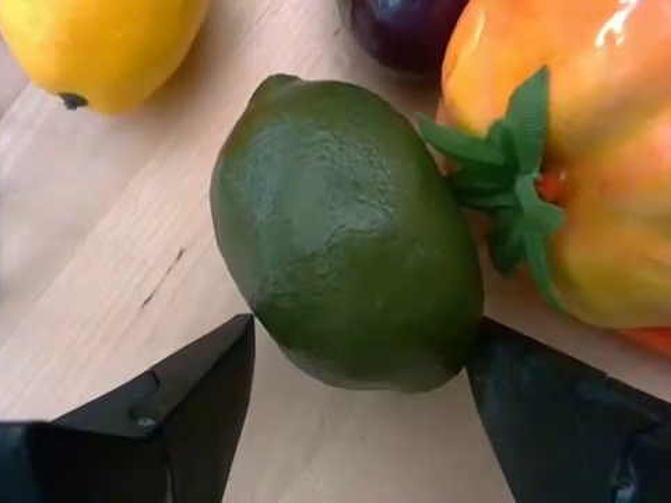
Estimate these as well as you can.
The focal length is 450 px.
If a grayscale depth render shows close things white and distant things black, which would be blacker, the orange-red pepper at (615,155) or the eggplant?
The eggplant.
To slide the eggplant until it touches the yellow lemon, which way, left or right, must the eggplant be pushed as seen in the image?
Left.
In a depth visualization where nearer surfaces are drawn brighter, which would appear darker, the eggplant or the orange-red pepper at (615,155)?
The eggplant.
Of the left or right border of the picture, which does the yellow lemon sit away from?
Right.
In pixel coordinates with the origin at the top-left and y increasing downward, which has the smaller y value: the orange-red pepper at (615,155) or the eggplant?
The eggplant.
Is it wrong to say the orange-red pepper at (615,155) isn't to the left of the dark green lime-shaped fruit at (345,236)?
No.
